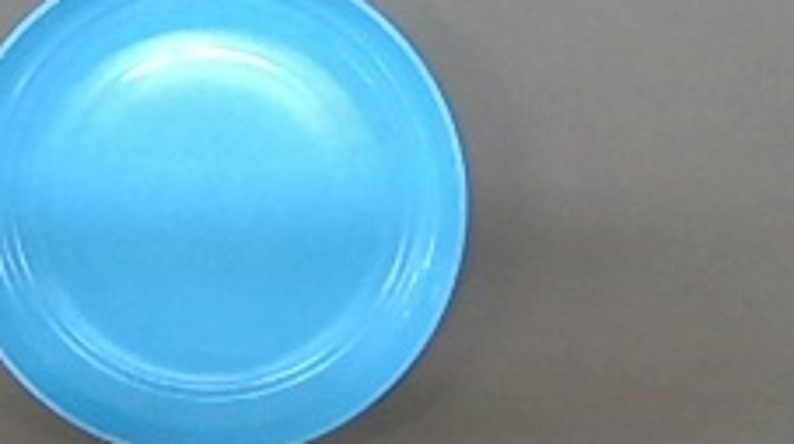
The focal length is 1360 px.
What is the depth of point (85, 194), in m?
0.532
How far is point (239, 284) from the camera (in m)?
0.535
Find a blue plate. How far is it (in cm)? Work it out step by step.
Location: (208, 180)
Endpoints: (26, 22), (389, 386)
Apparent span = sqrt((389 - 26)**2 + (386 - 22)**2) = 514 px
Actual span ~ 19.7 cm
Depth = focal length * actual span / apparent span = 1360 * 19.7 / 514 = 52.1 cm
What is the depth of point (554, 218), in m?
0.538
